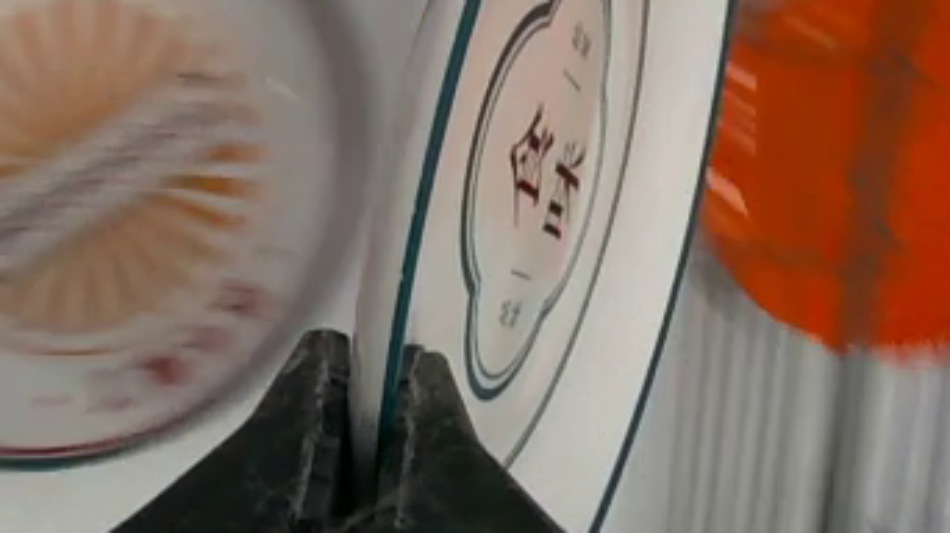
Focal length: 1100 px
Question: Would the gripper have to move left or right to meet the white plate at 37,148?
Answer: Left.

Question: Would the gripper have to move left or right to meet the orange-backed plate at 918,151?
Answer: Right.

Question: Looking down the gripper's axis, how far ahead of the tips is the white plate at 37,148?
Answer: 13.2 centimetres.

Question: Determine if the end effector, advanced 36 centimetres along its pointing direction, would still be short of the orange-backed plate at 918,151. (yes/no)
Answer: No.

